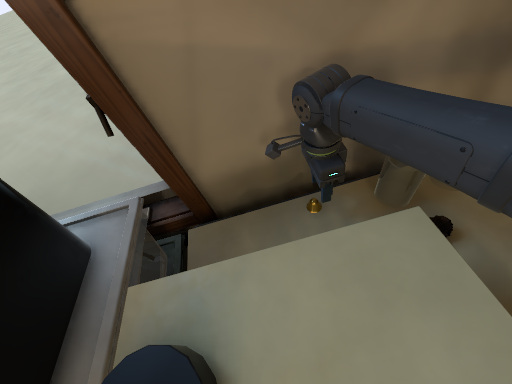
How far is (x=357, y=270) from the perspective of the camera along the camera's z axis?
9.49 inches

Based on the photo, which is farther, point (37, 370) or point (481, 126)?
point (37, 370)

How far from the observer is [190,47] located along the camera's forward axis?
34.2 cm

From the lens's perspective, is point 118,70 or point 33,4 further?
point 118,70

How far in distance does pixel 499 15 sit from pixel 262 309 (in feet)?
2.139

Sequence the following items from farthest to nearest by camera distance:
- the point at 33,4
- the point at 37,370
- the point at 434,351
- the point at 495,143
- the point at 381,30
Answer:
the point at 381,30, the point at 37,370, the point at 33,4, the point at 434,351, the point at 495,143

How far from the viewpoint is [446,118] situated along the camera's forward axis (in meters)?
0.176

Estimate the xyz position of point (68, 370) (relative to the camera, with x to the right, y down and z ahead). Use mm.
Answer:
(-276, 263, 315)

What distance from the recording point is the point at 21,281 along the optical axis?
299 mm

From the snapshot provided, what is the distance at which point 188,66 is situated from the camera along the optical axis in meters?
0.362

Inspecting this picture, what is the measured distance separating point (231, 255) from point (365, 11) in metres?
0.545

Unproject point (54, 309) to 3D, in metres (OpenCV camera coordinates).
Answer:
(-0.315, 0.184, 0.335)

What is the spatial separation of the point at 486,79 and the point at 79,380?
0.964 meters

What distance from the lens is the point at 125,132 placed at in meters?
0.413

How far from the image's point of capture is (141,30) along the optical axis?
1.034 ft

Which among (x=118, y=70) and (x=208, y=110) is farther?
(x=208, y=110)

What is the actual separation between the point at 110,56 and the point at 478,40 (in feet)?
2.217

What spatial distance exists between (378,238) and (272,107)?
1.055ft

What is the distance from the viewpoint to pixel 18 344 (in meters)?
0.280

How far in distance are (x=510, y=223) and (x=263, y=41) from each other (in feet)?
1.974

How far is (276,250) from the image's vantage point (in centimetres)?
27.7

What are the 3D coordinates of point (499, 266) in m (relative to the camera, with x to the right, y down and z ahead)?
(0.454, 0.139, 0.399)

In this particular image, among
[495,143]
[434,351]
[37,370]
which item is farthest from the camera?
[37,370]
